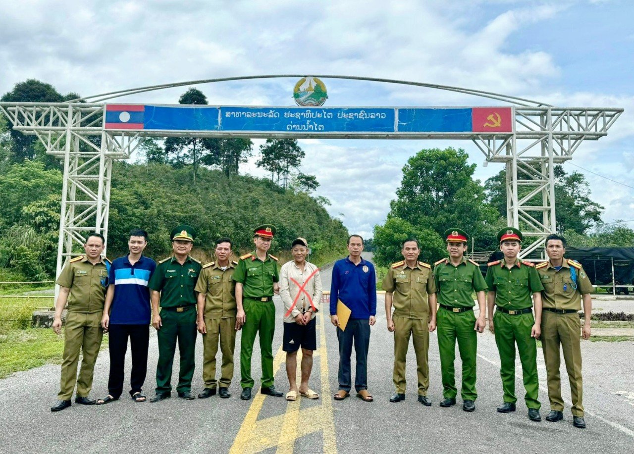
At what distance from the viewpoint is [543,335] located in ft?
16.3

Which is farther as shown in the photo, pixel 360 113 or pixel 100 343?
pixel 360 113

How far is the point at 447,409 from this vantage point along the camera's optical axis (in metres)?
4.94

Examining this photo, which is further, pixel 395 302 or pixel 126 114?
pixel 126 114

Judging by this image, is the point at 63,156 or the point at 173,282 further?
the point at 63,156

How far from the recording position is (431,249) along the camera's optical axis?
28922mm

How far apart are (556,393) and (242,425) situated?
314 centimetres

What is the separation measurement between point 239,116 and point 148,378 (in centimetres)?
929

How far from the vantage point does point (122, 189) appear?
3312cm

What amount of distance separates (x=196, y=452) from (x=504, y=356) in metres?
3.31

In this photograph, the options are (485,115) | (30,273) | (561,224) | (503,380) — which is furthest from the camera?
(561,224)

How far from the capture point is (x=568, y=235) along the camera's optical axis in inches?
1656

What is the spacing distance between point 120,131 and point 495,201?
4749cm

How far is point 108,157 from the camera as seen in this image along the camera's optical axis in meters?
14.2

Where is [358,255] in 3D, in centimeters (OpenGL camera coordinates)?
(50, -34, -557)

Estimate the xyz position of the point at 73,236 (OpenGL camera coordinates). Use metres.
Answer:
(-7.26, -0.28, -13.92)

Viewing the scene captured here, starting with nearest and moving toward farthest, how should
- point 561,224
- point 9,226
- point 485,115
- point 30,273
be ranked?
point 485,115 → point 30,273 → point 9,226 → point 561,224

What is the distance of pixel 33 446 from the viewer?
3727 mm

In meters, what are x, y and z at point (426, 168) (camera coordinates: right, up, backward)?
(7.37, 3.96, -31.45)

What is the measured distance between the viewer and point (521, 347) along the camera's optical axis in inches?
197

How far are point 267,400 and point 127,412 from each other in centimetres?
142

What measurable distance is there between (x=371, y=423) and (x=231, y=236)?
1354 inches

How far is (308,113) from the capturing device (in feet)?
44.9
